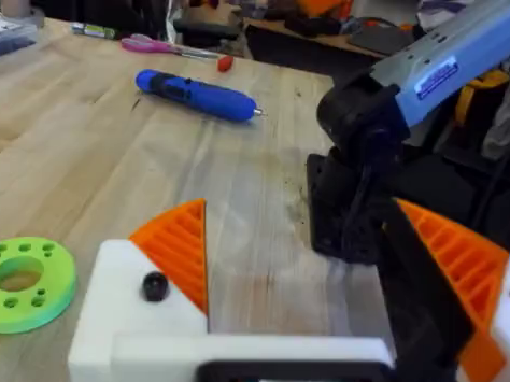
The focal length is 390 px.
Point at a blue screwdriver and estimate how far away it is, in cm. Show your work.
Position in the image: (195, 95)
Endpoints: (193, 110), (201, 82)
Span in the image = √((201 - 193)² + (110 - 82)²) = 29 px
Actual span ≈ 4.5 cm
Depth = focal length · actual span / span in the image = 390 · 4.5 / 29 = 60.5 cm
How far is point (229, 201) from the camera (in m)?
0.467
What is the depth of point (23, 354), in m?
0.285
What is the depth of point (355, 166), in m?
0.422
